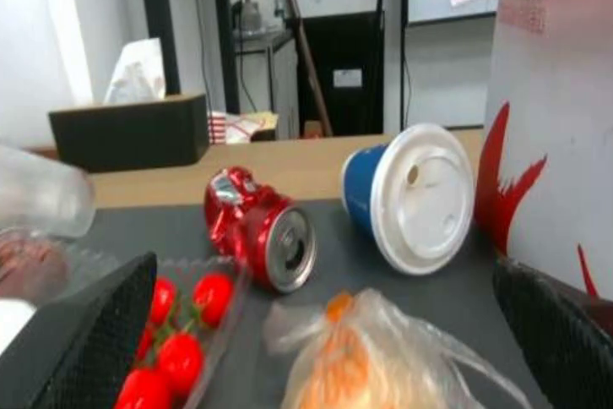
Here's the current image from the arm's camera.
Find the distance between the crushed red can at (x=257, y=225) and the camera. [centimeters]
32.3 centimeters
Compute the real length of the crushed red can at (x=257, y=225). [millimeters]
126 millimeters
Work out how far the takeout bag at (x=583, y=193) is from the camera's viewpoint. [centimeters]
22.8 centimeters
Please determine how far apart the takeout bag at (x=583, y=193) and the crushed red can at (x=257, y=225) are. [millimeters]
212 millimeters
